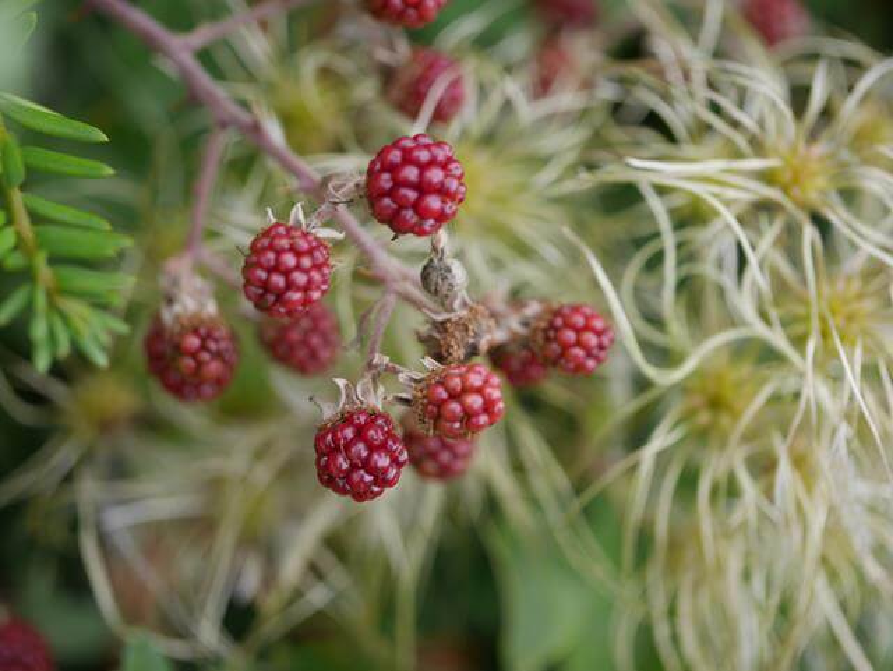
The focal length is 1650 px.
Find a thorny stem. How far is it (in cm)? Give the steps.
Location: (204, 190)
Edges: (190, 260), (218, 129)
Size in pixels = sqrt((218 - 190)^2 + (260 - 129)^2) = 134 px
Real size ≈ 1.7 cm
Depth = focal length * real size / size in pixels = 1650 * 1.7 / 134 = 20.9 cm
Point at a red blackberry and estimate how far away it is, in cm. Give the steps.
Location: (415, 186)
Edges: (392, 229), (437, 142)
Size in pixels = sqrt((437 - 392)^2 + (229 - 142)^2) = 98 px
Real size ≈ 1.1 cm
Depth = focal length * real size / size in pixels = 1650 * 1.1 / 98 = 18.5 cm
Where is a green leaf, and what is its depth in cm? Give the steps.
Location: (80, 242)
Edges: (38, 239), (129, 246)
Size in pixels = sqrt((129 - 38)^2 + (246 - 239)^2) = 91 px
Real size ≈ 1.0 cm
Depth = focal length * real size / size in pixels = 1650 * 1.0 / 91 = 18.1 cm
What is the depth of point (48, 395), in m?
0.263
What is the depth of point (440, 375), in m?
0.185
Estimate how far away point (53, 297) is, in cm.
19.5
